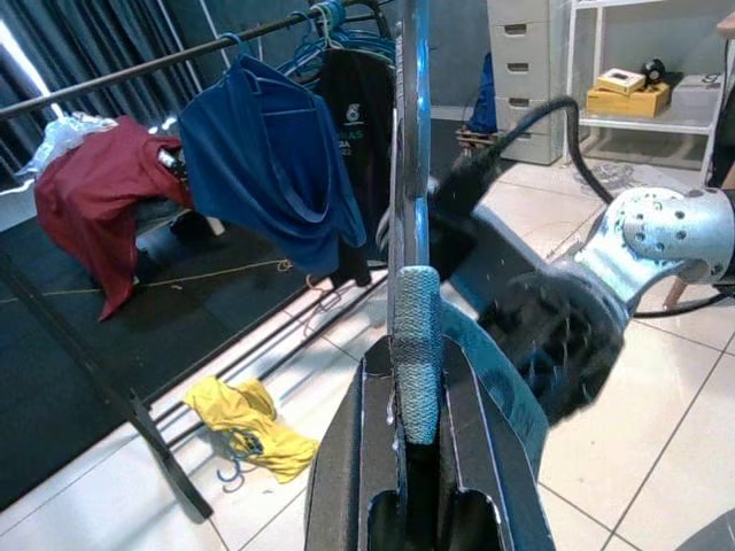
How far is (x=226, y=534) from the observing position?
2.963ft

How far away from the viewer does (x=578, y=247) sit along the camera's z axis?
29.0 cm

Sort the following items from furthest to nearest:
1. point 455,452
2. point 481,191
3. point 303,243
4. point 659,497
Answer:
point 303,243 > point 659,497 > point 481,191 > point 455,452

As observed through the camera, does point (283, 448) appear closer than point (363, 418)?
No

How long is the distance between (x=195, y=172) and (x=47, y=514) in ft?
2.686

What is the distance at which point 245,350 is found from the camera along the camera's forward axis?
50.26 inches

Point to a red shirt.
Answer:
(86, 184)

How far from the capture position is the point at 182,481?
0.926m

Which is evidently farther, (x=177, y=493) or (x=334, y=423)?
(x=177, y=493)

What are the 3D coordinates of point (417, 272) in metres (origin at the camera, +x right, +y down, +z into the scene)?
(0.008, 0.000, 0.085)

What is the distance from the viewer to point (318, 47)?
3.063 feet

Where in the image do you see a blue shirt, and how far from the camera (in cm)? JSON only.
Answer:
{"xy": [276, 173], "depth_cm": 98.1}

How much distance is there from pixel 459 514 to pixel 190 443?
45.32 inches

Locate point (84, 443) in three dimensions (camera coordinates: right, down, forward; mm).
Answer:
(-716, 423, 1145)

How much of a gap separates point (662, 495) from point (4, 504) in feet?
4.508

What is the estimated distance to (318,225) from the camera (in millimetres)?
1082

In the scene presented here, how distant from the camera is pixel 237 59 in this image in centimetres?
83.5

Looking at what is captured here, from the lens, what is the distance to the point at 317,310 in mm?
1357

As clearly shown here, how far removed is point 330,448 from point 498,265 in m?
0.206
